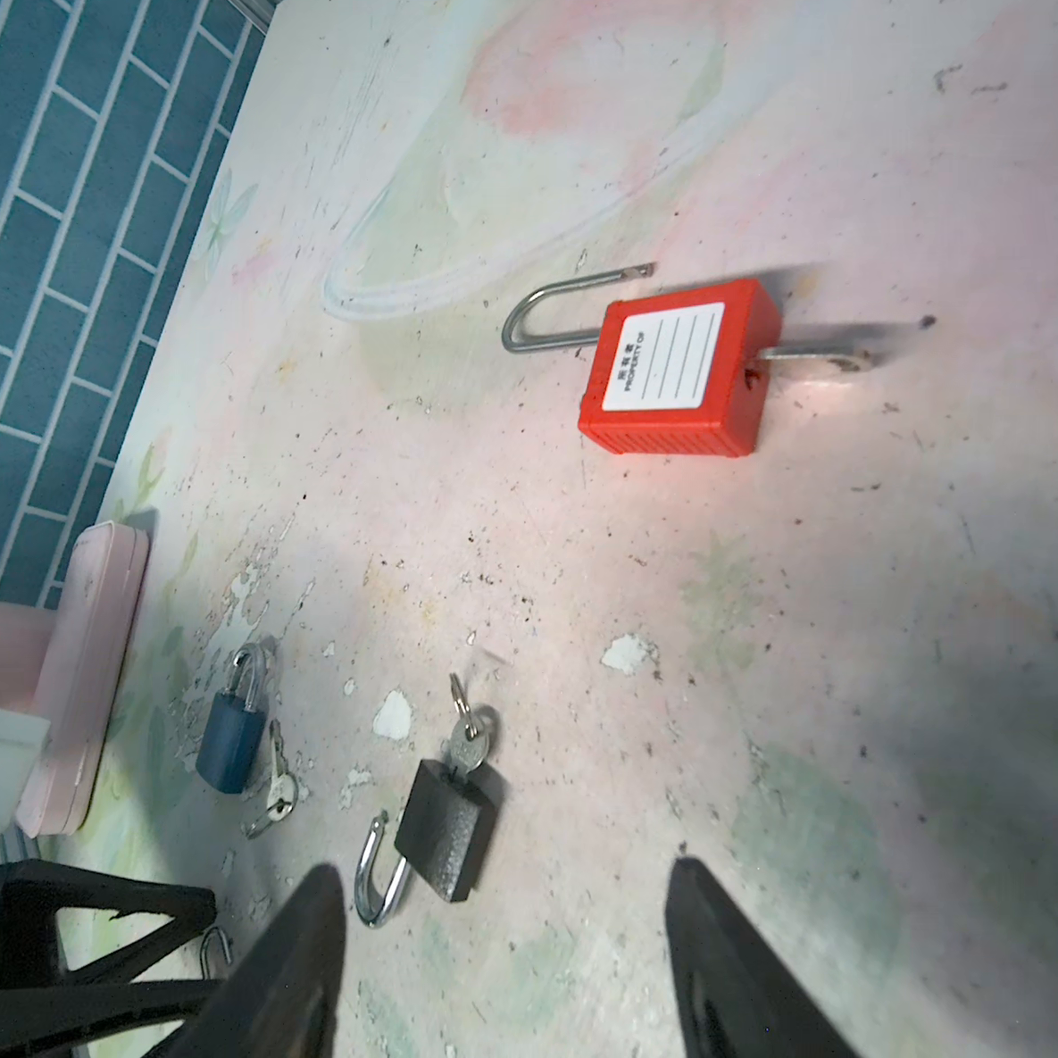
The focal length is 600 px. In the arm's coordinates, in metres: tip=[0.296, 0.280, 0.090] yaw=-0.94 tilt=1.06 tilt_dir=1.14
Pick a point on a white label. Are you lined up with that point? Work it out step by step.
White label: pixel (662, 358)
Where the gripper would land if it went straight down: (695, 865)
Gap right in the image ≈ 0.020 m (as if seen from straight overhead; perspective puts the point's pixel left of the landing spot)
Gap up in the image ≈ 0.117 m
Image right, in the arm's axes = (cos(yaw), sin(yaw)) = (cos(-0.94), sin(-0.94)) = (0.590, -0.808)
Image up, in the arm's axes = (-sin(yaw), cos(yaw)) = (0.808, 0.590)
Move = gap right * image right + gap up * image up = 0.020 * (0.590, -0.808) + 0.117 * (0.808, 0.590) = (0.106, 0.053) m
Goal = tip + move = (0.296, 0.280) + (0.106, 0.053) = (0.402, 0.333) m
Distance to move = sqrt(0.106^2 + 0.053^2) = 0.119 m
Lined up (within 0.02 m)? 0.119 >= 0.02, so no
